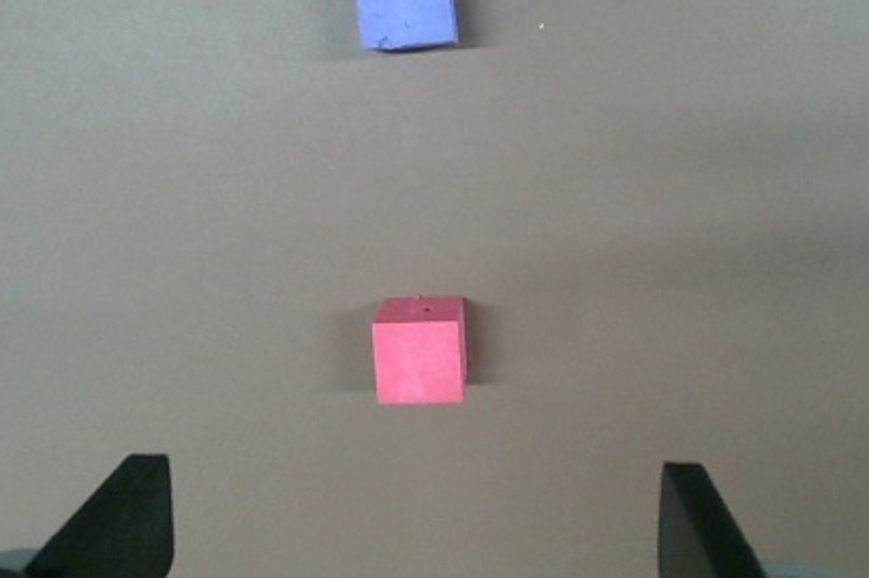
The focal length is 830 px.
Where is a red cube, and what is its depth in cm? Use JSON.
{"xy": [420, 350], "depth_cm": 57.3}
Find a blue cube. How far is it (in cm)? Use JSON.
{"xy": [407, 3], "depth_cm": 53.5}
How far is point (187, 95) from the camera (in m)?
0.607
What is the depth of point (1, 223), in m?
0.627
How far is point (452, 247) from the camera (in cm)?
61.6
